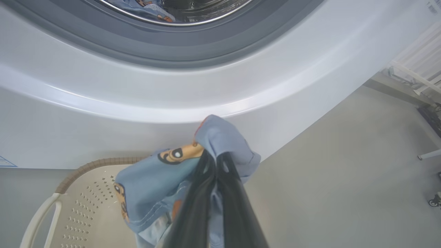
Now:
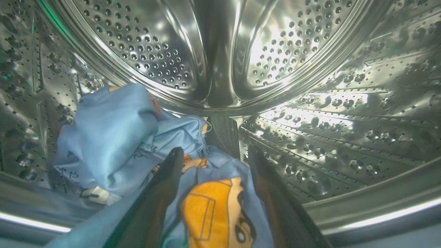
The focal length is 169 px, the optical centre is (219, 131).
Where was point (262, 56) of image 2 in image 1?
out of view
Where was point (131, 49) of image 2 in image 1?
out of view
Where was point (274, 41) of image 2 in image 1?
out of view
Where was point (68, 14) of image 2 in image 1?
out of view
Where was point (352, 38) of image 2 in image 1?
out of view
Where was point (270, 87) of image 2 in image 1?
[215, 2]
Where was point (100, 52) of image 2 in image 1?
out of view
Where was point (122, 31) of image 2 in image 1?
out of view
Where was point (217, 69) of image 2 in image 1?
out of view
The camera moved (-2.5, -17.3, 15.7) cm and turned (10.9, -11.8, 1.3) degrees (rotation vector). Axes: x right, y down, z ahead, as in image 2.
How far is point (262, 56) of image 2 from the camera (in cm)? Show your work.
In image 1: out of view, so can't triangulate
Depth by eye ~ 31.5 cm
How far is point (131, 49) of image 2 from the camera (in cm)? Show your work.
In image 1: out of view, so can't triangulate
Depth by eye ~ 30.5 cm
